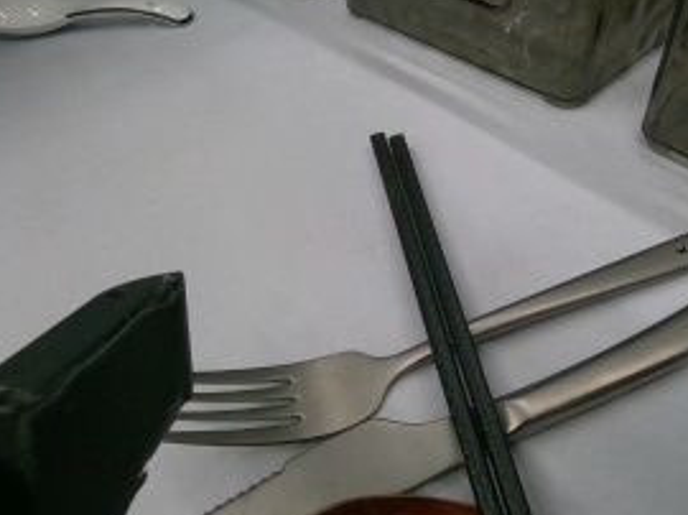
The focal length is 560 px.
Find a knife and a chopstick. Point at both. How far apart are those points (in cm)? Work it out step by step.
Knife: pixel (383, 457), depth: about 13.6 cm
Chopstick: pixel (477, 427), depth: about 13.3 cm
Offset in the image plane: about 2.4 cm
Depth offset = 13.6 - 13.3 = 0.3 cm
Straight-line distance = sqrt(offset in the image plane^2 + depth offset^2) = sqrt(2.4^2 + 0.3^2) = 2.4 cm
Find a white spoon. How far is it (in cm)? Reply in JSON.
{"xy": [8, 11], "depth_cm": 32.2}
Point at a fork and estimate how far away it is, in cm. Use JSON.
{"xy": [296, 401], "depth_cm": 14.9}
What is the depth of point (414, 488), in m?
0.131
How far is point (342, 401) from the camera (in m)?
0.147
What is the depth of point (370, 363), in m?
0.154
